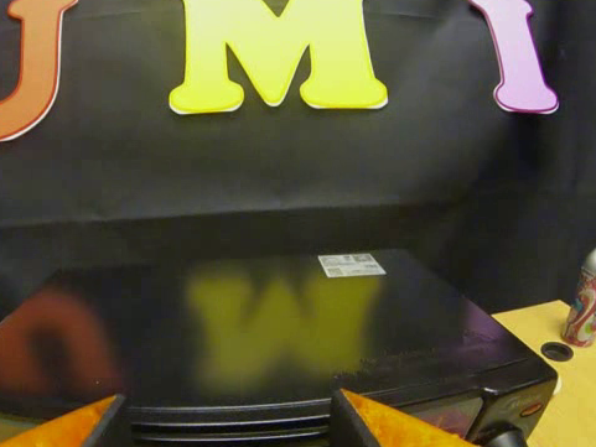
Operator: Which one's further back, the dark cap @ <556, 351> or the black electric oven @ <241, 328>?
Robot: The dark cap, by depth.
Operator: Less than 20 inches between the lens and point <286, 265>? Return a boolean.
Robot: True
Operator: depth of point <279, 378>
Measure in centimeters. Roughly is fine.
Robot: Its depth is about 16 centimeters.
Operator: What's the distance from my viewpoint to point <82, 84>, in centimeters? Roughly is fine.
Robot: It's roughly 45 centimeters from the lens.
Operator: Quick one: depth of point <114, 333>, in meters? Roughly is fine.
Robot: Point <114, 333> sits about 0.19 meters away.
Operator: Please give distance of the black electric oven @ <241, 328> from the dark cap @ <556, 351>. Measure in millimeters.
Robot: Roughly 468 millimeters.
